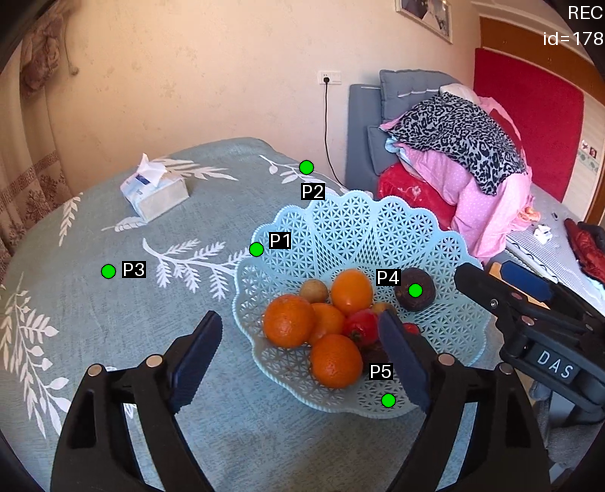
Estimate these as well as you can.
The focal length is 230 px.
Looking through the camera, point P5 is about 0.12 metres away.
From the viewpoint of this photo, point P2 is 0.43 metres away.
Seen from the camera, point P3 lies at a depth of 0.24 metres.
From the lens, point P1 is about 0.20 metres away.
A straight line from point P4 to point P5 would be 0.10 metres long.
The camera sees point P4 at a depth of 0.19 metres.
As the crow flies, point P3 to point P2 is 0.39 metres.
